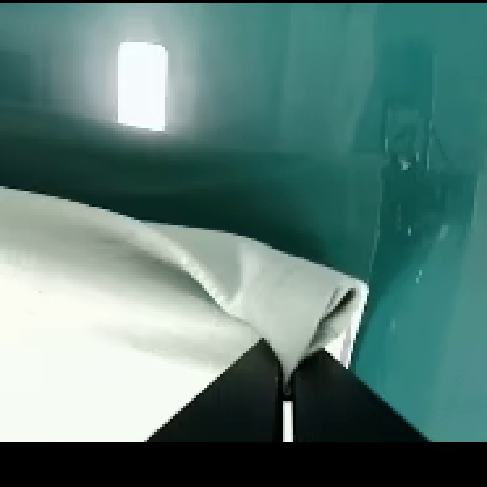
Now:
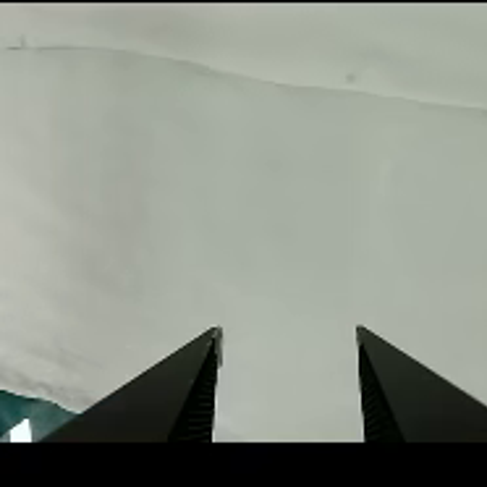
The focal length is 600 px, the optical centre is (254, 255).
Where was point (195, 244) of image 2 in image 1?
out of view
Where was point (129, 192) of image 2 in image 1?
out of view
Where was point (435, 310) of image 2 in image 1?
out of view
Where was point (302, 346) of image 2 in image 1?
out of view
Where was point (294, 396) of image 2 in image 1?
out of view
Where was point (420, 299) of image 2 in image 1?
out of view
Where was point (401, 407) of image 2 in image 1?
on the gripper
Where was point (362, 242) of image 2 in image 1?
out of view
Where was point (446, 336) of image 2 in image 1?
out of view
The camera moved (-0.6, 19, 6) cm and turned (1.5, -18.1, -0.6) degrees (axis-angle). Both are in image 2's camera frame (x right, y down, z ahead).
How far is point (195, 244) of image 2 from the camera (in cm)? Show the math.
In image 1: out of view, so can't triangulate
Estimated depth ≈ 36.1 cm
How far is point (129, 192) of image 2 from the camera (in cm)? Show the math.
In image 1: out of view, so can't triangulate
Estimated depth ≈ 37.5 cm
